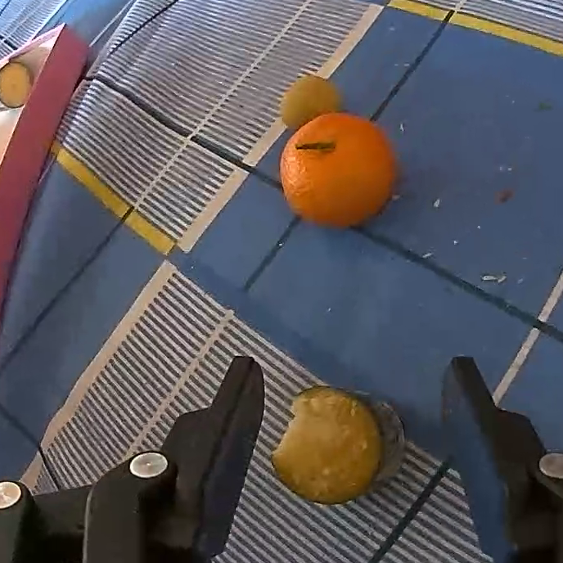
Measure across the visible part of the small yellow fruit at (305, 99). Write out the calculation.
Physical size: about 2.5 cm
Opposite edges: (279, 111), (336, 87)
Size in pixels = sqrt((336 - 279)^2 + (111 - 87)^2) = 62 px
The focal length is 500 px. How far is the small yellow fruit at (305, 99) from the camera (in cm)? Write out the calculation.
Depth = focal length * physical size / size in pixels = 500 * 2.5 / 62 = 20.2 cm
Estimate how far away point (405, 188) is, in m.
0.185
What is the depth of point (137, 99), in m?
0.246
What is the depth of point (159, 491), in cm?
6.9
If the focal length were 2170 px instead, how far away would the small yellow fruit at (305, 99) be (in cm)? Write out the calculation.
Depth = focal length * physical size / size in pixels = 2170 * 2.5 / 62 = 87.5 cm
